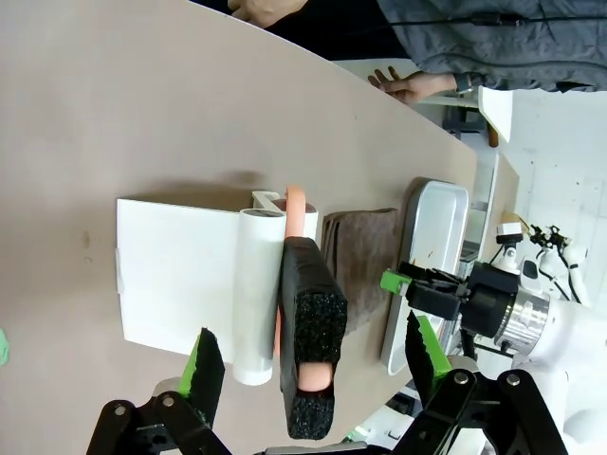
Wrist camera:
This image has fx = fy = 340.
Prompt: In terms of distance from the camera, by what margin does the point at column 515, row 108 exceed the point at column 248, row 333?
Response: 2.841 m

Prompt: Tell me the distance from the viewpoint to the point at column 114, row 119.
Response: 0.179 m

Prompt: Tell me whether the point at column 340, row 257 is closer to the camera than the point at column 76, row 56. Answer yes or no.
Response: no

